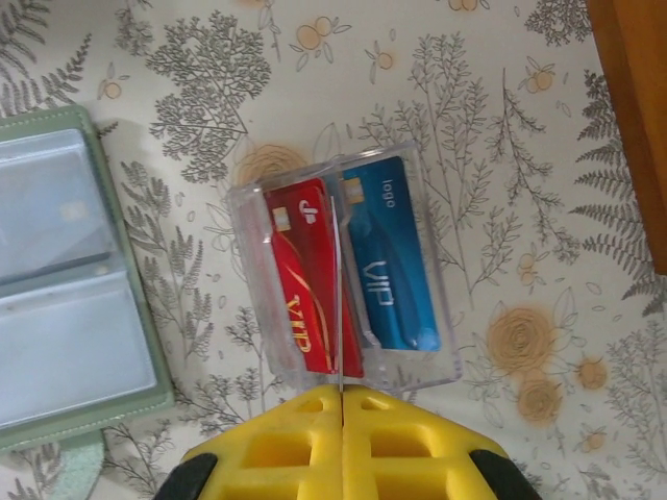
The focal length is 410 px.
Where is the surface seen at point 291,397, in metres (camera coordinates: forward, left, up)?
(0.227, 0.025, -0.083)

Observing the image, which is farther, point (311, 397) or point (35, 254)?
point (35, 254)

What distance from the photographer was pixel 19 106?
0.20 m

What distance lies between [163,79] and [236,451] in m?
0.20

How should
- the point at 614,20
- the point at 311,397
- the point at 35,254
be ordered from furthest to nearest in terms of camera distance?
the point at 614,20 > the point at 35,254 > the point at 311,397

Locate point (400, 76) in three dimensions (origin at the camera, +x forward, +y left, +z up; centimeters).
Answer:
(22.1, -3.5, 9.4)

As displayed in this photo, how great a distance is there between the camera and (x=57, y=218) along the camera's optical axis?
19.2cm

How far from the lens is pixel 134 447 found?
218 mm

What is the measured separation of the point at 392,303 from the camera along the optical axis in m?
0.18

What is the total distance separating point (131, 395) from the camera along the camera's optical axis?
210mm

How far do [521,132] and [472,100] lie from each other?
0.115 feet

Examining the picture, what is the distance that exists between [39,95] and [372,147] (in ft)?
0.55

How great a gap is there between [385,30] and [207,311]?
0.18 m

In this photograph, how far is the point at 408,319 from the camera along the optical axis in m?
0.18

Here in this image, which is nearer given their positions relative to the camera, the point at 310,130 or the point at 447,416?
the point at 310,130

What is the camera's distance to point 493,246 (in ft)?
0.78

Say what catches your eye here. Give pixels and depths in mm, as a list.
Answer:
- tray [242, 208]: 210 mm

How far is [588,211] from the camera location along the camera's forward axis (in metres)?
0.24
